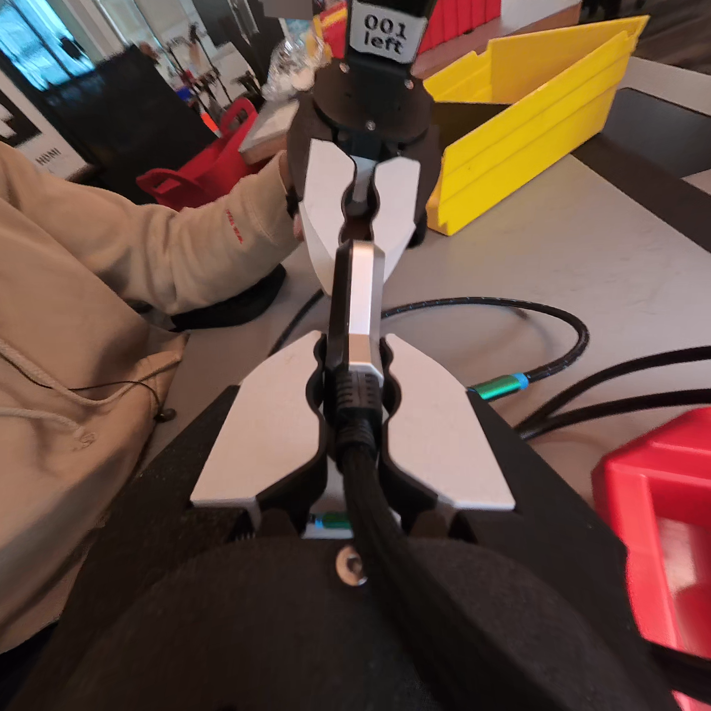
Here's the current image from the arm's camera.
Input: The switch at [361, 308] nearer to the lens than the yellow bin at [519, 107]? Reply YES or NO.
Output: YES
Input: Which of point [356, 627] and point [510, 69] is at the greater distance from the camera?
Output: point [510, 69]
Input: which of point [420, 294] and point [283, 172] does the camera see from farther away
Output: point [420, 294]
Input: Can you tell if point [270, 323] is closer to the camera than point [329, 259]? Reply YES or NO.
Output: NO
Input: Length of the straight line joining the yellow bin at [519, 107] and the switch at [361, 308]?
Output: 0.331m
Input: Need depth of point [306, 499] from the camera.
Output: 0.072m
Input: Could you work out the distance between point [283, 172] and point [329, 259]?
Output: 0.177m
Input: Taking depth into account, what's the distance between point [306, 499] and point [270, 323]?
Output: 0.335m
